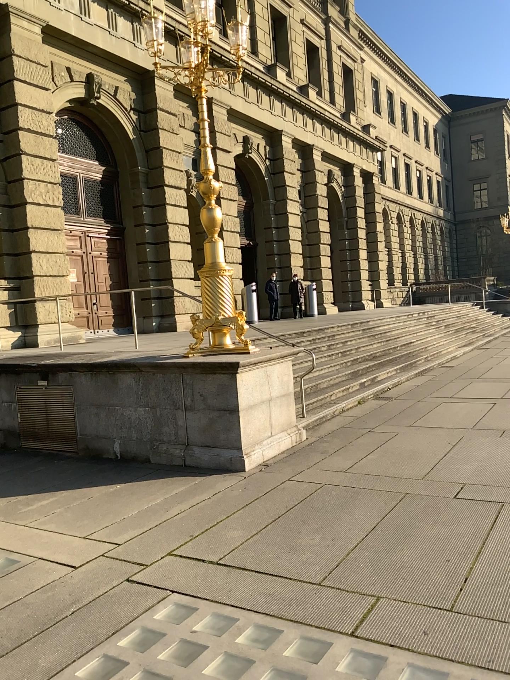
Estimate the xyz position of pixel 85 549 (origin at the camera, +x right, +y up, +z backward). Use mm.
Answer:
(-1173, -1509, -3920)

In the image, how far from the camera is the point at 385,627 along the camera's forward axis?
2.75 meters

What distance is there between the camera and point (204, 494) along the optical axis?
195 inches

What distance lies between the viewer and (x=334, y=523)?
159 inches

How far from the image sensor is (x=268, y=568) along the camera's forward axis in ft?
11.3

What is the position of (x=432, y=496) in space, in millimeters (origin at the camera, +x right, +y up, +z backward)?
(1390, -1274, -4379)

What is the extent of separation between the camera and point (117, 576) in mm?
3510

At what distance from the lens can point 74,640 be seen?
2.85 meters

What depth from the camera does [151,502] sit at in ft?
15.9

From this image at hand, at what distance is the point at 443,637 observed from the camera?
2.62 meters

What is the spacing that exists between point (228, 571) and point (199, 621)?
536 millimetres

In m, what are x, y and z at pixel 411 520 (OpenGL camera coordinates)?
(1.11, -1.33, -3.98)

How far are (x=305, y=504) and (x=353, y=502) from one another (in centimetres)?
38

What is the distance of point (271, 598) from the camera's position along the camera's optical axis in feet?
10.2
